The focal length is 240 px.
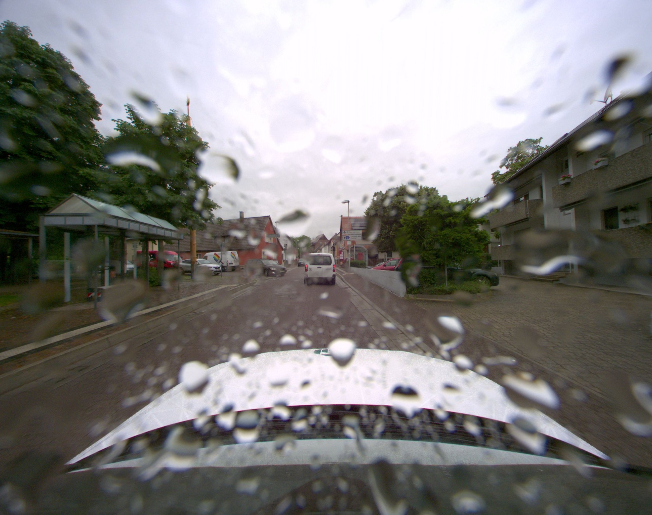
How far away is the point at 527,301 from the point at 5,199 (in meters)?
24.7

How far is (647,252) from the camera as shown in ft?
27.8

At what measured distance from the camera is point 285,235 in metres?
54.0

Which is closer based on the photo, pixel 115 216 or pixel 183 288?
pixel 115 216

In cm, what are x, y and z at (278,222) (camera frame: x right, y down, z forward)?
(-696, -445, 3286)

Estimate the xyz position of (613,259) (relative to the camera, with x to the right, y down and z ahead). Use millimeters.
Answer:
(13476, 186, 11620)

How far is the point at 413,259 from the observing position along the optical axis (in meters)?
9.02

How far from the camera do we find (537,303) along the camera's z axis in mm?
7150

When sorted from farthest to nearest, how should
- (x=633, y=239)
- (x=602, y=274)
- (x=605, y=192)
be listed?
(x=602, y=274)
(x=605, y=192)
(x=633, y=239)

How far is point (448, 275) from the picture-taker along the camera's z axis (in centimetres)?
1037

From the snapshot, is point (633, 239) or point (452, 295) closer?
point (452, 295)

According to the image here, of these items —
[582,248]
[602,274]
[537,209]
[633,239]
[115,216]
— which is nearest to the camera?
[115,216]

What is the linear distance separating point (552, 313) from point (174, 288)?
45.1 feet

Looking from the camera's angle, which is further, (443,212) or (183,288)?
(183,288)

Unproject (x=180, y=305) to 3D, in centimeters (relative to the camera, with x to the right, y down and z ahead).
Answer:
(-443, 144, 723)

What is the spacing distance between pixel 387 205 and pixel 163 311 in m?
20.6

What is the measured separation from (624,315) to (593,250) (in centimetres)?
753

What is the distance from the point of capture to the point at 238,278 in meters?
17.5

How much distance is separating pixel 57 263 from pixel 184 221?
17898 mm

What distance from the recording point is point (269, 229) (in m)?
37.6

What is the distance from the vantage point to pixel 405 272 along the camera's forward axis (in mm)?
8872

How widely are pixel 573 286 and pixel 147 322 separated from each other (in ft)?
55.7

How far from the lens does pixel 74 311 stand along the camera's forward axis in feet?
21.1
